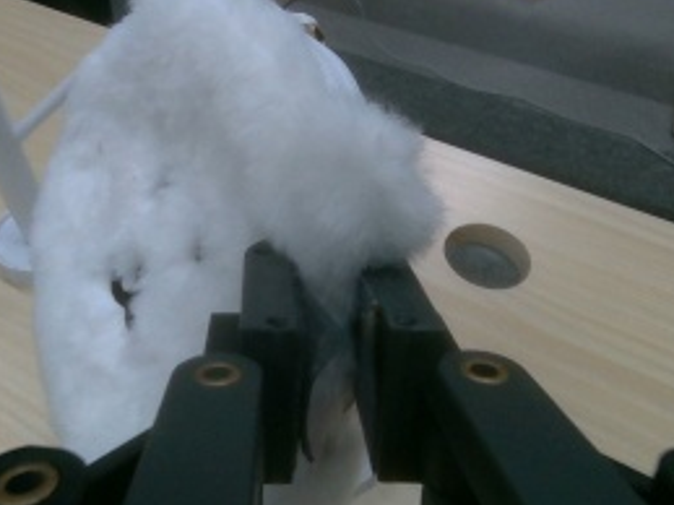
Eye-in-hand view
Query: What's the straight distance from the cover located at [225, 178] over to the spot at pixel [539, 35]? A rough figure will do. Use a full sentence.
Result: The distance from the cover located at [225, 178] to the spot at pixel [539, 35] is 75 inches.
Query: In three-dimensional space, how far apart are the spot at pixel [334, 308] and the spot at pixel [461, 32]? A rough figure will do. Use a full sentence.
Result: The estimated distance from the spot at pixel [461, 32] to the spot at pixel [334, 308] is 73 inches.
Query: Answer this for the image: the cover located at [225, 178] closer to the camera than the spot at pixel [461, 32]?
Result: Yes
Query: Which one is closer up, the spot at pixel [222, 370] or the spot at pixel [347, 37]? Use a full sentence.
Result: The spot at pixel [222, 370] and the spot at pixel [347, 37] differ in depth, and the closer of them is the spot at pixel [222, 370].
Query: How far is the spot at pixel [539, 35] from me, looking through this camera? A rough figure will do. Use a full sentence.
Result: The range from the camera to the spot at pixel [539, 35] is 71 inches.
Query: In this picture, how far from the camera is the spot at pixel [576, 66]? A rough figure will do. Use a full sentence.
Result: The z-distance from the camera to the spot at pixel [576, 66] is 67 inches.
